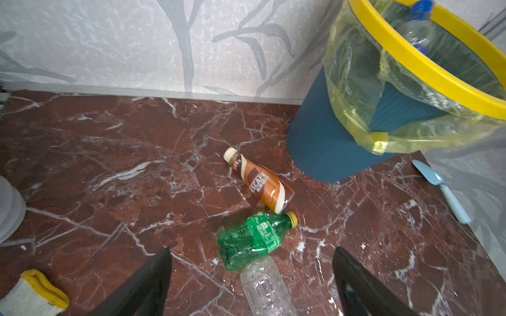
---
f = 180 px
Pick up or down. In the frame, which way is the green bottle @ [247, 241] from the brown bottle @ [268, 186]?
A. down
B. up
A

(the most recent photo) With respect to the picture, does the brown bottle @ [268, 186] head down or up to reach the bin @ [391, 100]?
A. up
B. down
A

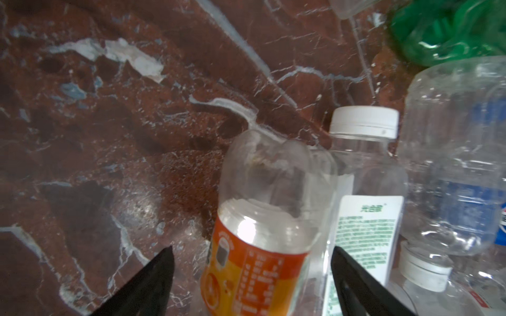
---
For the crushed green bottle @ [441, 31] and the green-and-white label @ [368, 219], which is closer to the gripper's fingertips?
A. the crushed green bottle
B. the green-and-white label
B

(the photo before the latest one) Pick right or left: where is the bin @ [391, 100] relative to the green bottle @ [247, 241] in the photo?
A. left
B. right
B

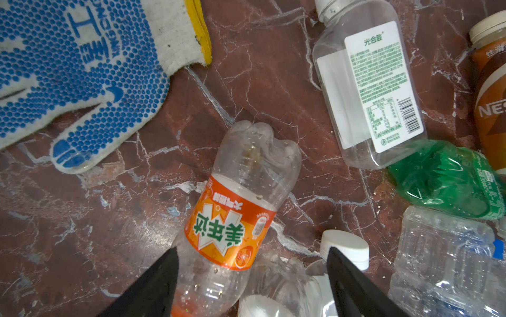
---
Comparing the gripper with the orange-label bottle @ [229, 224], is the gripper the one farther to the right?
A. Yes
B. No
A

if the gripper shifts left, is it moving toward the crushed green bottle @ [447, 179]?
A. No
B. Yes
A

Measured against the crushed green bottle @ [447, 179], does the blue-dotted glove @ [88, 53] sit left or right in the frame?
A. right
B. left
B

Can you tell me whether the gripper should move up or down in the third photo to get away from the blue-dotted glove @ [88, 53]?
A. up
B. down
B

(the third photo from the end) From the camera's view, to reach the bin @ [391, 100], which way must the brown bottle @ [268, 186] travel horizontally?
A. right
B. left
A

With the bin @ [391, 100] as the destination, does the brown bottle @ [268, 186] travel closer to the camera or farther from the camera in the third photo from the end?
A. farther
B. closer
B

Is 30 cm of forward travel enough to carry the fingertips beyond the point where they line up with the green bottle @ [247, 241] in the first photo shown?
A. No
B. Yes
B

